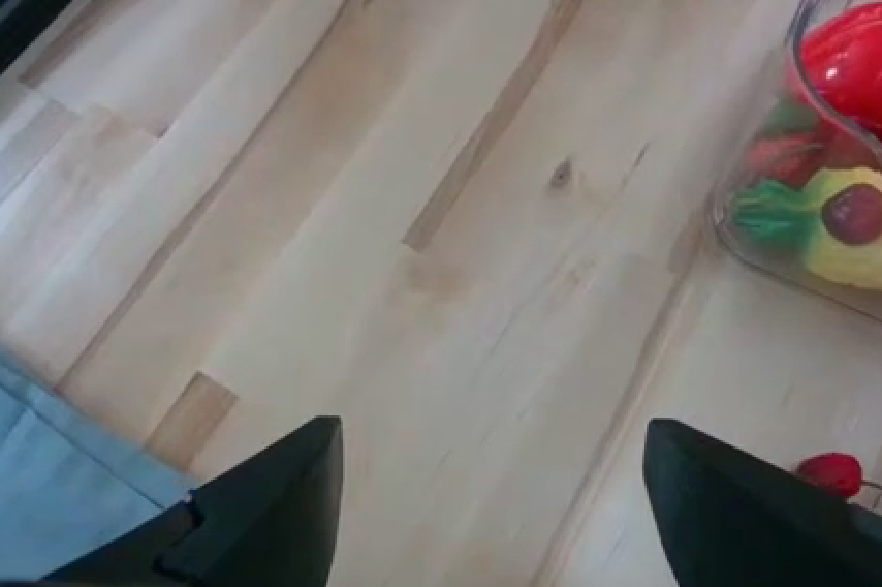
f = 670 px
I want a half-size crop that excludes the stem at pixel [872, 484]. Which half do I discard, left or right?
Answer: right
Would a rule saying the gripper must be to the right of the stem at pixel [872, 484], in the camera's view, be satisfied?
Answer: no
